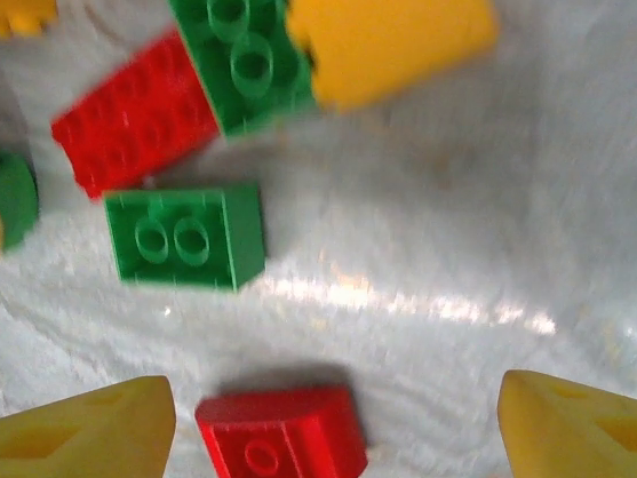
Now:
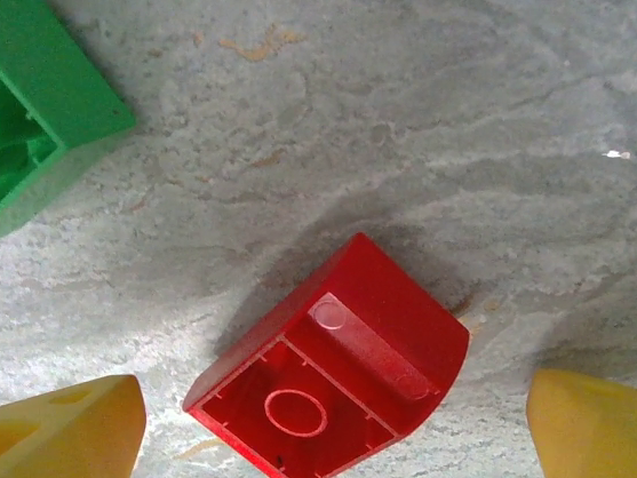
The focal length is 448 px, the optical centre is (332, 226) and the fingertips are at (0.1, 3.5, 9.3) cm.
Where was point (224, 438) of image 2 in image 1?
[210, 446]
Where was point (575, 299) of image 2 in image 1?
[428, 474]
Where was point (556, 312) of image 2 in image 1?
[415, 475]
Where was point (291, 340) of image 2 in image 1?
[285, 429]
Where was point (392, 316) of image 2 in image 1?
[338, 440]
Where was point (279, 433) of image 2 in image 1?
[243, 462]
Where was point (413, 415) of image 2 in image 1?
out of view
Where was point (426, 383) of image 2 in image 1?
out of view
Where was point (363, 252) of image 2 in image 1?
[341, 399]
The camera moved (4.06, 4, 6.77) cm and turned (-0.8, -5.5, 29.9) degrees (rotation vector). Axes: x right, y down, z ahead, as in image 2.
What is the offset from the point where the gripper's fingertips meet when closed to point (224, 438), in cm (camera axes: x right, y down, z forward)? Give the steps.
In image 1: (210, 446)
Lens distortion: small
Without the rotation = (210, 446) rotated by (0.8, 5.5, -29.9) degrees = (375, 457)
Disparity in x = 375 - 224 = 151 px
Pixels from centre = 375 - 332 = 43 px
Depth = (focal length * move right - pixels from centre * move ahead) / disparity = (448 * 4.06 - 43 * 6.77) / 151 = (1818.88 - 291.11) / 151 = 1527.77 / 151 = 10.1 cm
Right of the camera = (x - centre x) * depth / focal length = (224 - 332) * 10.1 / 448 = -2.4 cm
Down from the camera = (y - centre y) * depth / focal length = (438 - 226) * 10.1 / 448 = 4.8 cm
From the fingertips = (right, down, depth) - fingertips = (-2.4, 4.8, 10.1) - (0.1, 3.5, 9.3) = (-2.5, 1.3, 0.8) cm
Between the fingers? maybe
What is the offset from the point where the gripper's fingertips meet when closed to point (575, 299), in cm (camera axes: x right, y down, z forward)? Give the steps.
In image 1: (428, 474)
Lens distortion: small
Without the rotation = (428, 474) rotated by (0.8, 5.5, -29.9) degrees = (586, 381)
Disparity in y = 381 - 299 = 82 px
Pixels from centre = 381 - 226 = 155 px
Depth = (focal length * move down - pixels from centre * move ahead) / disparity = (448 * 4 - 155 * 6.77) / 82 = (1792 - 1049.35) / 82 = 742.65 / 82 = 9.1 cm
Right of the camera = (x - centre x) * depth / focal length = (575 - 332) * 9.1 / 448 = 4.9 cm
Down from the camera = (y - centre y) * depth / focal length = (299 - 226) * 9.1 / 448 = 1.5 cm
From the fingertips = (right, down, depth) - fingertips = (4.9, 1.5, 9.1) - (0.1, 3.5, 9.3) = (4.8, -2.0, -0.2) cm
Between the fingers? no
